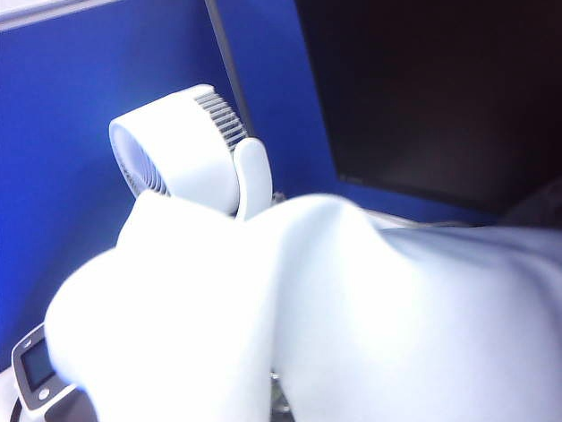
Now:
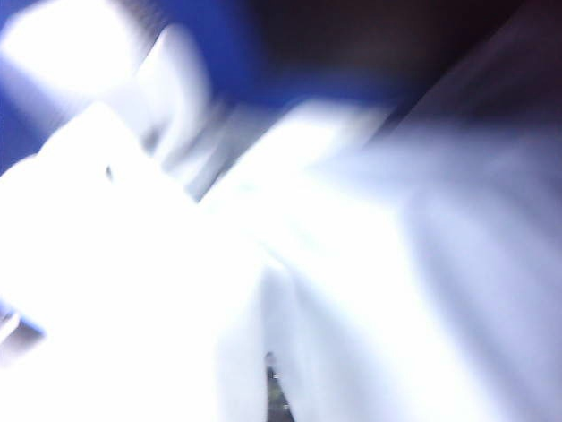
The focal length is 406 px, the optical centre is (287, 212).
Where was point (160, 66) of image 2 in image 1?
[241, 176]
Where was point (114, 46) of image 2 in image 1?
[205, 156]
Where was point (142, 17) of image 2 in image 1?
[232, 133]
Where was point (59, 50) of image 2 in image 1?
[160, 157]
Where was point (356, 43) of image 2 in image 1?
[426, 185]
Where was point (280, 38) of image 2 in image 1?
[354, 169]
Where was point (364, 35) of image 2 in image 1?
[435, 180]
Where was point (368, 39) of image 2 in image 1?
[438, 184]
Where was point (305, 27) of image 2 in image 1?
[379, 164]
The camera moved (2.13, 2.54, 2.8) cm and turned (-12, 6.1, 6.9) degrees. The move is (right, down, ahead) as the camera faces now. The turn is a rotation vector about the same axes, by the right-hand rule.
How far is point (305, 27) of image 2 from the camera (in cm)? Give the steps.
Same point in image 1: (379, 164)
Lens distortion: small
Without the rotation = (379, 164) rotated by (12, -6.1, -6.9) degrees = (326, 67)
Disparity in y = 67 − 27 = 40 px
Pixels from centre = 67 − 212 = -145 px
Depth = (focal length × move down − pixels from centre × move ahead) / disparity = (406 × 2.54 − (-145) × 2.8) / 40 = (1031.24 − (-406)) / 40 = 1437.24 / 40 = 35.9 cm
